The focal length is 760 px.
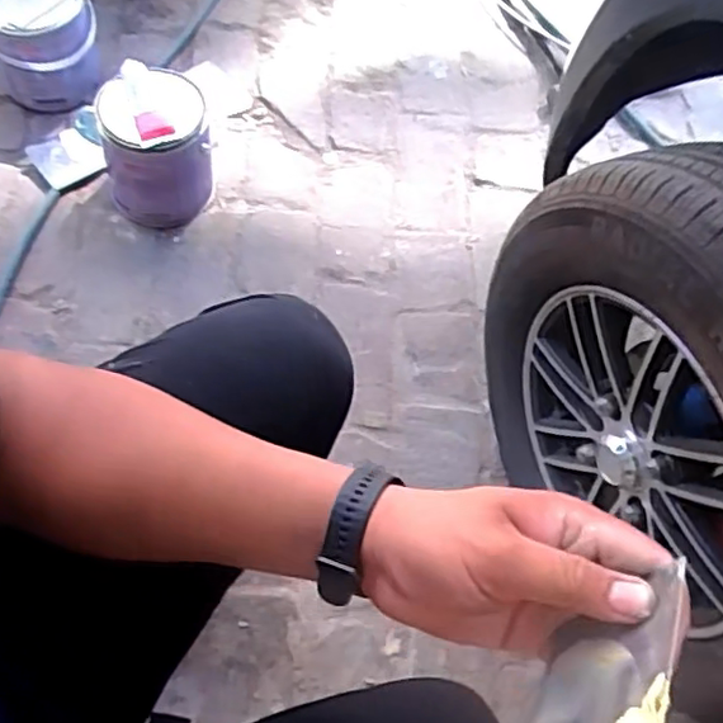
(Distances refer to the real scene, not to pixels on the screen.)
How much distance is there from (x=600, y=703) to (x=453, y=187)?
3.428ft

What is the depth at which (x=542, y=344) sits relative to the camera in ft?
2.812

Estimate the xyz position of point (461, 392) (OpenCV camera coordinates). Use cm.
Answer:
(14.2, 4.6, 110.5)

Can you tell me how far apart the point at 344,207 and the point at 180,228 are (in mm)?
259

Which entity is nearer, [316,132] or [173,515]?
[173,515]

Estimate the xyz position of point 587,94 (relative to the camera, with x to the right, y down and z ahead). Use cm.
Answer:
(22.9, -27.1, 80.8)

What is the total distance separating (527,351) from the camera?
2.911ft

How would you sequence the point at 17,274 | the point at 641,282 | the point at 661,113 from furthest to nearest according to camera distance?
the point at 661,113, the point at 17,274, the point at 641,282

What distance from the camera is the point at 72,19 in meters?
1.147

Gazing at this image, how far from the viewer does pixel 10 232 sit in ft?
3.647

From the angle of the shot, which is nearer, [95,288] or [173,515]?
[173,515]

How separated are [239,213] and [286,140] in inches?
6.67

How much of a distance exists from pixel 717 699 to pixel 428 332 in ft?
2.000

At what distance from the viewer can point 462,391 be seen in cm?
110.7

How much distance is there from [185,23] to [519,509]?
126.1 centimetres

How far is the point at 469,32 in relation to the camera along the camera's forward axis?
1401mm

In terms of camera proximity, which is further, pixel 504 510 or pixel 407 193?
pixel 407 193

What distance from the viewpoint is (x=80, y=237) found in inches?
44.30

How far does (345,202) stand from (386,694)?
0.841m

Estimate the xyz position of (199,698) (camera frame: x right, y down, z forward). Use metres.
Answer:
(-0.185, 0.387, 0.846)

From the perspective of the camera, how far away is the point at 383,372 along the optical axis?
1.099 meters

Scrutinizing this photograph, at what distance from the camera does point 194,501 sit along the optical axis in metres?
0.407

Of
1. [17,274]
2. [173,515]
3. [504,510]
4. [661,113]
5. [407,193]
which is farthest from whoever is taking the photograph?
[661,113]
